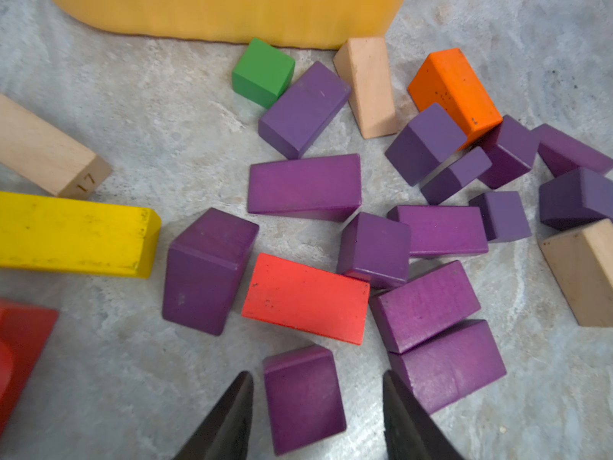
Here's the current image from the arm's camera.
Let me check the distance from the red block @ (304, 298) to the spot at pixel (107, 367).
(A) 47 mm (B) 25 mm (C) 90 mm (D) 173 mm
C

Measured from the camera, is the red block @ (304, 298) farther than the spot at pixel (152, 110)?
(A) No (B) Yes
A

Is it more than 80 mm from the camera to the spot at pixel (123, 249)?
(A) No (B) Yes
B

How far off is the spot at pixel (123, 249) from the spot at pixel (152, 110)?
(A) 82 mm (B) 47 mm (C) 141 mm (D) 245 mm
A

